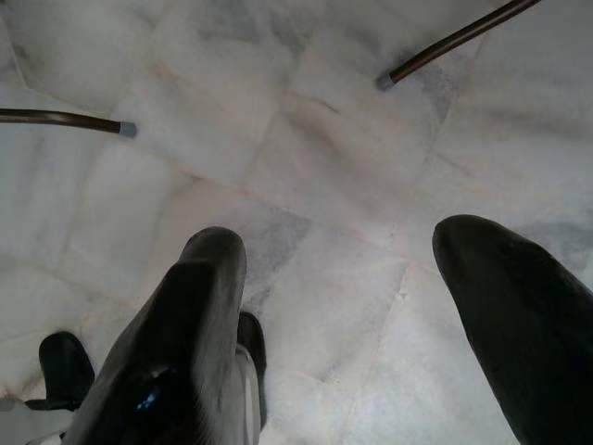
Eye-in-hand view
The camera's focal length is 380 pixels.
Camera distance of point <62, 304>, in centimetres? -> 64.8 centimetres
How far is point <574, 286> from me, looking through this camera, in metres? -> 0.065 metres
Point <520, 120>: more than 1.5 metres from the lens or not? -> nope
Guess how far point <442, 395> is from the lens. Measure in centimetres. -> 62.3 centimetres
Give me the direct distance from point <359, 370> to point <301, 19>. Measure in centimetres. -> 63.9 centimetres
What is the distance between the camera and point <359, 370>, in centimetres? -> 62.8 centimetres
